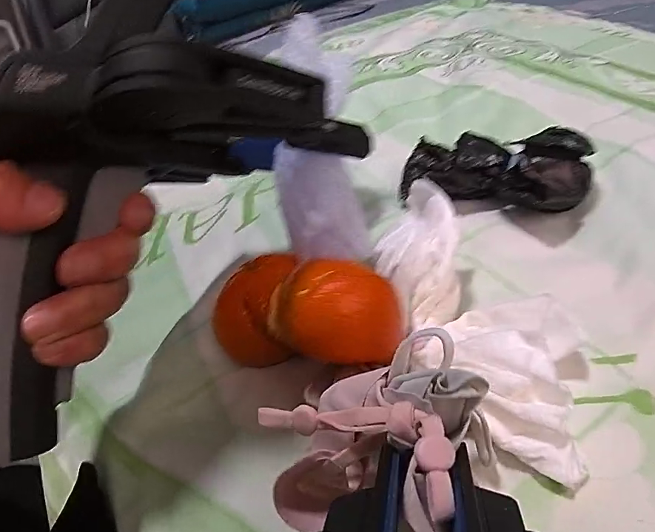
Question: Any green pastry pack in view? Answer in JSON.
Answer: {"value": false}

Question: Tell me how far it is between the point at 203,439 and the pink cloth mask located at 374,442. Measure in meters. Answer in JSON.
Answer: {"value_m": 0.101}

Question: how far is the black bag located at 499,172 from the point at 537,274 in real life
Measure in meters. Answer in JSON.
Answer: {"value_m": 0.078}

